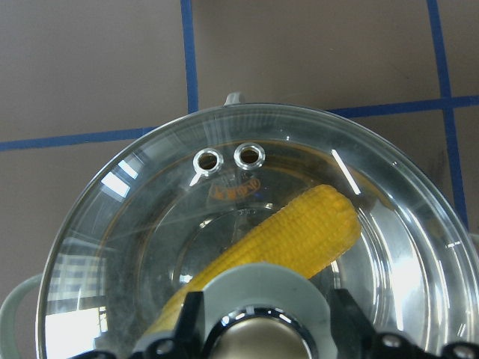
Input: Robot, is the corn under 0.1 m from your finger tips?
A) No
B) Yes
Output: B) Yes
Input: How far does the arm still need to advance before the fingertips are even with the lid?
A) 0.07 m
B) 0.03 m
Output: A) 0.07 m
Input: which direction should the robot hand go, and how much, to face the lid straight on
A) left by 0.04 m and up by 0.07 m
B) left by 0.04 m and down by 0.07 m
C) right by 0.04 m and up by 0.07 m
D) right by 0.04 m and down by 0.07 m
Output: A) left by 0.04 m and up by 0.07 m
